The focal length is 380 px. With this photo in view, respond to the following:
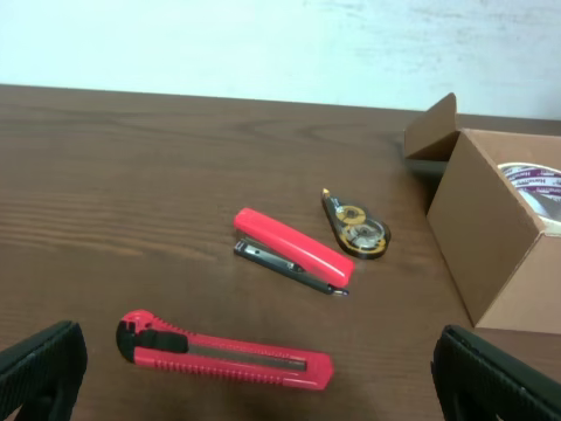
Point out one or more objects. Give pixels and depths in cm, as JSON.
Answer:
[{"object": "red box cutter", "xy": [226, 352], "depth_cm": 24.7}]

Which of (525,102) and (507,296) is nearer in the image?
(507,296)

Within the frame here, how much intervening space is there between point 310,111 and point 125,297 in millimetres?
399

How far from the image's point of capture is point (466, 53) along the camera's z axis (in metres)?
0.560

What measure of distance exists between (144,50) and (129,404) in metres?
0.489

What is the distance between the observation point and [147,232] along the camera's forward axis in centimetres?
34.1

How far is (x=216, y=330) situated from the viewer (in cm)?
27.0

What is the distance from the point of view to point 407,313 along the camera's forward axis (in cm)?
29.9

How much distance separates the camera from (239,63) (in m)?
0.560

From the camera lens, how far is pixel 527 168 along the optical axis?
34.8 cm

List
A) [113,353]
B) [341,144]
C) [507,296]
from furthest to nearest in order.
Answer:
[341,144], [507,296], [113,353]

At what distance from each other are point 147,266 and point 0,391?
0.253 m

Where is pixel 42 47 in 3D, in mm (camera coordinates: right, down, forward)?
(-353, -242, 538)

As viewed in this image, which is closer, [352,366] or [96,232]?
[352,366]

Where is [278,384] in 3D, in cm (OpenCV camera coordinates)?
(-0.2, 11.0, 23.9)

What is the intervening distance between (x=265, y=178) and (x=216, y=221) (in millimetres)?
92

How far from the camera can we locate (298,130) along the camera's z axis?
525mm

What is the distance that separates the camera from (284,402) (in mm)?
235
